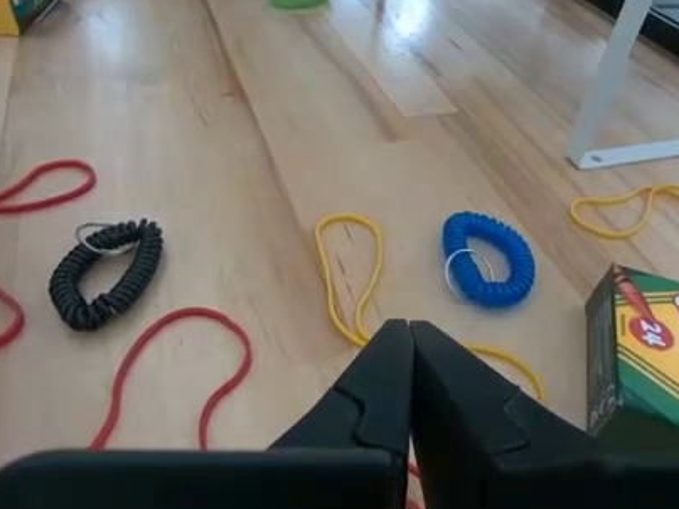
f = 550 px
1. Laying a cloth over one half of the frame, left or right, which half leaves the black coil covered?
(A) left
(B) right
(A)
2. If this photo were flipped left-to-right, on which side would the black coil appear, right or left?
(A) left
(B) right
(B)
